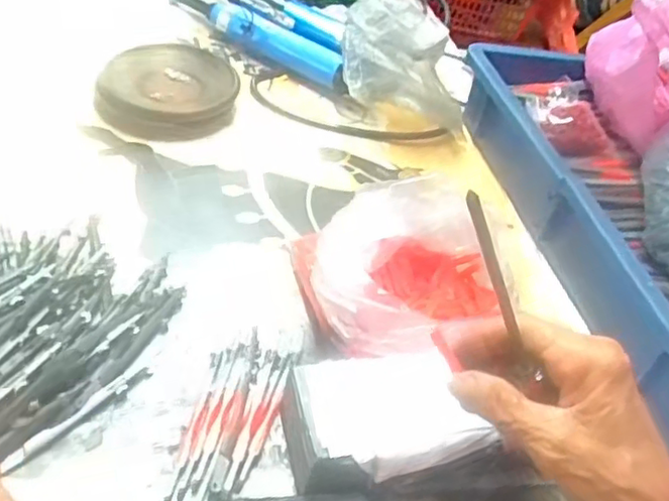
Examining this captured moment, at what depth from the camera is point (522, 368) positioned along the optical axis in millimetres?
295

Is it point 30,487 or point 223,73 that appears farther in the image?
point 223,73

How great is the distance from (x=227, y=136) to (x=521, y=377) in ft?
1.188

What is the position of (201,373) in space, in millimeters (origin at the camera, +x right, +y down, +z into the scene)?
(-79, 73, 387)

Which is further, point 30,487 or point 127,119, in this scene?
point 127,119

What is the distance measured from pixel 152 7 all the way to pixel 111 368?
1.514ft

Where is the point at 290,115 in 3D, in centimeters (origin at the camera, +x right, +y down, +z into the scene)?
(-4.2, -12.8, 61.2)

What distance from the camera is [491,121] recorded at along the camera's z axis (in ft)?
1.965

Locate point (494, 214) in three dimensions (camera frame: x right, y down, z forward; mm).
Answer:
(142, -32, 571)

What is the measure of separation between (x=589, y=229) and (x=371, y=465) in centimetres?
24.4

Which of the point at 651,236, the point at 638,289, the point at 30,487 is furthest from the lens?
the point at 651,236

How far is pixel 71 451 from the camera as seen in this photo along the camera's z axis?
34.3 cm

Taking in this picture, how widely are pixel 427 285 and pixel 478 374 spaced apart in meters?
0.140

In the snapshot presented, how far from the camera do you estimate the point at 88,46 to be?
633 millimetres

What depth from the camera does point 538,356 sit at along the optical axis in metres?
0.289

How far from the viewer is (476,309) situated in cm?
42.8

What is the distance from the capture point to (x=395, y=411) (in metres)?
0.348

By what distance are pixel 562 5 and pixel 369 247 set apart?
2.713ft

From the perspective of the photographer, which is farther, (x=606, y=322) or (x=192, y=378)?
(x=606, y=322)

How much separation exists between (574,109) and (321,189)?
227 millimetres

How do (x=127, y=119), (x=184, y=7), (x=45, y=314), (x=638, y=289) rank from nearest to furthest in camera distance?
(x=45, y=314) → (x=638, y=289) → (x=127, y=119) → (x=184, y=7)

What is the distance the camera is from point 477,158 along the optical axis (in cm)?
61.6

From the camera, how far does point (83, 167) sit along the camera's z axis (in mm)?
496
